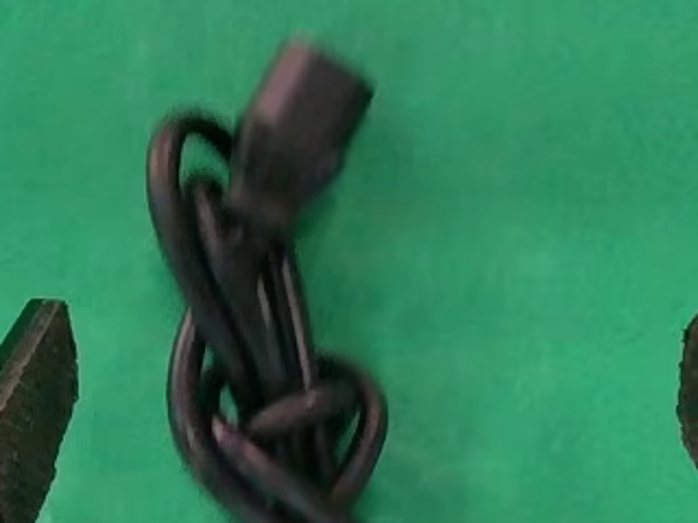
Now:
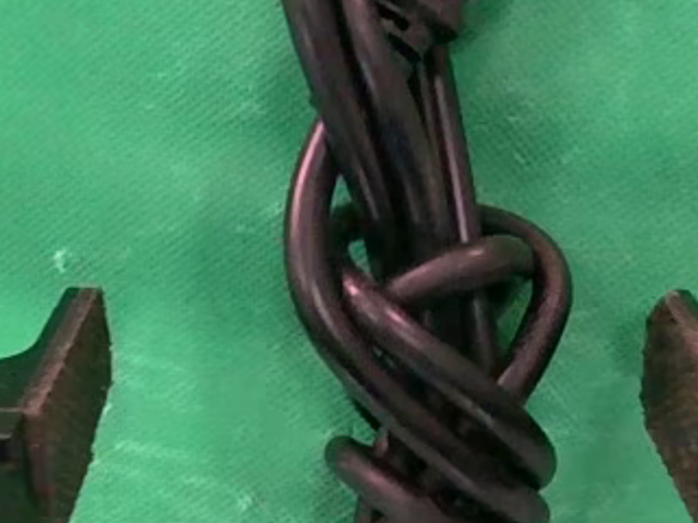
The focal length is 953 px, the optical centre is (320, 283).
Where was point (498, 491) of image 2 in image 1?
out of view
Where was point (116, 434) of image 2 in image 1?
out of view
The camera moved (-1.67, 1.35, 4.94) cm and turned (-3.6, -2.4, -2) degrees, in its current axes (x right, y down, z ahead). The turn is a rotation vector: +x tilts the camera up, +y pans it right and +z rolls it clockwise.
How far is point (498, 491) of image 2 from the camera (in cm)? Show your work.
Same point in image 1: out of view, so can't triangulate
Depth by eye: about 13.7 cm
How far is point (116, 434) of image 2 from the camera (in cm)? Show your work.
Same point in image 1: out of view, so can't triangulate
Depth by eye: about 16.6 cm
